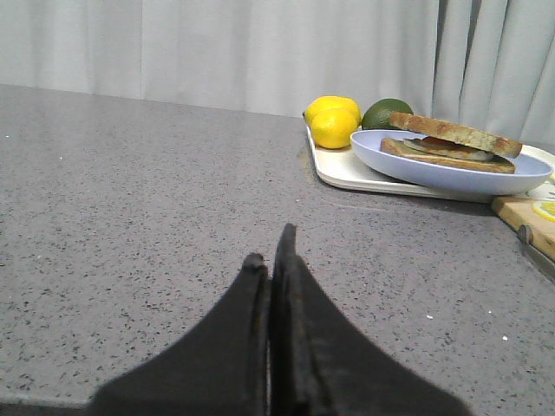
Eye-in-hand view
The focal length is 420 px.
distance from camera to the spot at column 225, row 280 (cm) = 28
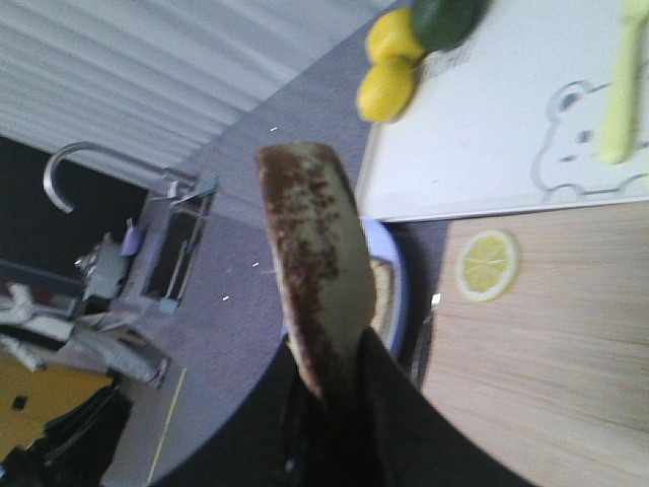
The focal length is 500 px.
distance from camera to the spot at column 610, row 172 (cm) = 34
